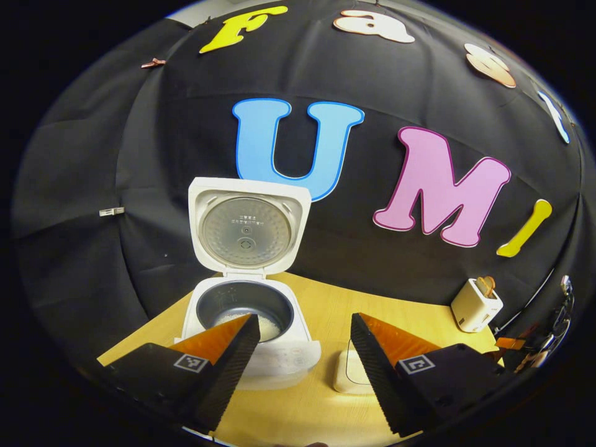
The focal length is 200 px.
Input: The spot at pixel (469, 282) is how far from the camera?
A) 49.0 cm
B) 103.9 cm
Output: A) 49.0 cm
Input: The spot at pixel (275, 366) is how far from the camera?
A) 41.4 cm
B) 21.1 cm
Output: B) 21.1 cm
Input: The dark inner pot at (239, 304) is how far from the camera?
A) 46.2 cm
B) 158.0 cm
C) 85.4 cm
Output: A) 46.2 cm
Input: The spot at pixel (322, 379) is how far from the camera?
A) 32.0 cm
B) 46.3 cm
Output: A) 32.0 cm
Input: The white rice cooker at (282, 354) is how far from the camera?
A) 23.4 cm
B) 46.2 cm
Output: A) 23.4 cm
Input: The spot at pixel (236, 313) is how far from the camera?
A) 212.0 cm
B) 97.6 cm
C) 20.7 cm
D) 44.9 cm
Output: D) 44.9 cm
